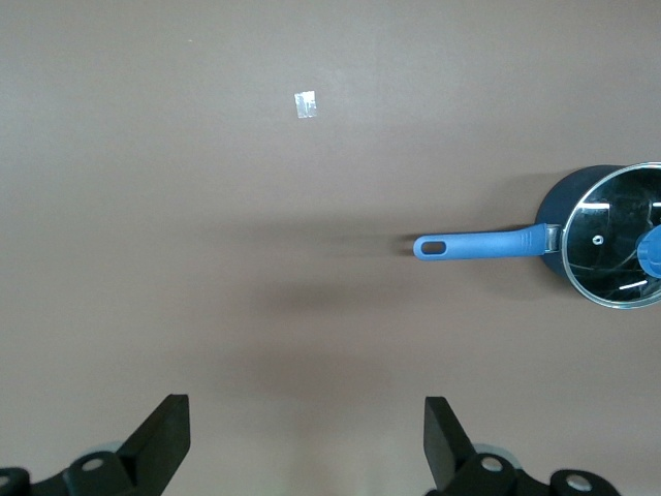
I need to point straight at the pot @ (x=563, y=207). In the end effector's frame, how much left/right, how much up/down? right 28.2 cm; up 8.9 cm
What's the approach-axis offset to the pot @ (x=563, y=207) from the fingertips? 31.6 cm
